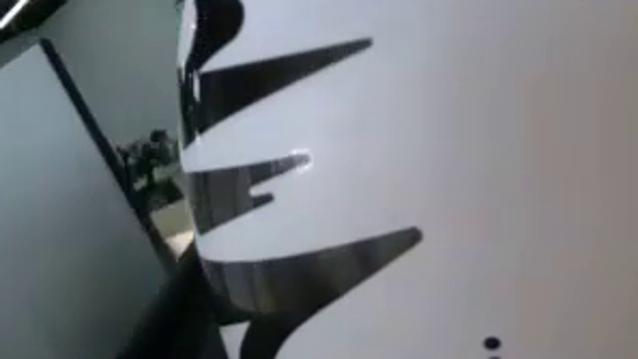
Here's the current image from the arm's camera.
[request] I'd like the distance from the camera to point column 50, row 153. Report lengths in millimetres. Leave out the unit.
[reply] 649
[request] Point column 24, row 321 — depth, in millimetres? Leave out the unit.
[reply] 736
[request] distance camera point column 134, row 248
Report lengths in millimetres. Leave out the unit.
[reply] 631
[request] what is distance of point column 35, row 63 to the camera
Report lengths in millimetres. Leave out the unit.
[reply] 614
